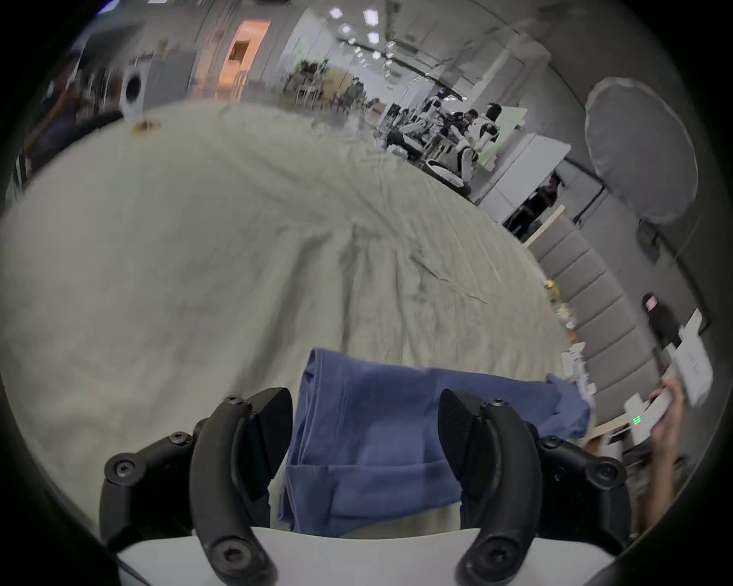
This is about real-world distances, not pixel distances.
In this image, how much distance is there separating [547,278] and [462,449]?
130.9 centimetres

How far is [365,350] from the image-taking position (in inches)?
7.12

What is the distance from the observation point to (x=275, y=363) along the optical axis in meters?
0.141

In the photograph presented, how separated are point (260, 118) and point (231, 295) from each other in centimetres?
64.4

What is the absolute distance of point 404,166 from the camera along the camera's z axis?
0.702 metres

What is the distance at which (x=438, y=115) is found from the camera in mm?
2468

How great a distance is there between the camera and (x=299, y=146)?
40.2 cm

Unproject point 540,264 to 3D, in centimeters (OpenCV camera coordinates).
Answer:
(102.2, -17.6, 101.2)

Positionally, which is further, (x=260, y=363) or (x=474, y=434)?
(x=260, y=363)

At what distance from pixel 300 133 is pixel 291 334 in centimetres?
57.5

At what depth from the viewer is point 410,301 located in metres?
0.249

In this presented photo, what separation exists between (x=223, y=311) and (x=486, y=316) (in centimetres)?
36.4

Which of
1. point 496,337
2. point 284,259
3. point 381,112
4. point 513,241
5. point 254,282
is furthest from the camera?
point 381,112

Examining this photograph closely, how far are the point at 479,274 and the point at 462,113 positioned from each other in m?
2.991

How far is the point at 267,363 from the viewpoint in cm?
13.8

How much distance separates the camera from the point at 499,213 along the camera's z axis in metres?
2.588

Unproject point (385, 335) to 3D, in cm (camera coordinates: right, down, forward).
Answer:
(1.8, 3.9, 20.2)

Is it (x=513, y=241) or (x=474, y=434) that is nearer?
(x=474, y=434)

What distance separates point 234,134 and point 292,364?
0.489 m

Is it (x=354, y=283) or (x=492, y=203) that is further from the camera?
(x=492, y=203)

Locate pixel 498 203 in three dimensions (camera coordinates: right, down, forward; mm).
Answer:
(1944, -1336, 2668)

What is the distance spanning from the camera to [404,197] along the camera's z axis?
465 millimetres

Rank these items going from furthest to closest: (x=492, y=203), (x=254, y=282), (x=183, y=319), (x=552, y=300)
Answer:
(x=492, y=203)
(x=552, y=300)
(x=254, y=282)
(x=183, y=319)
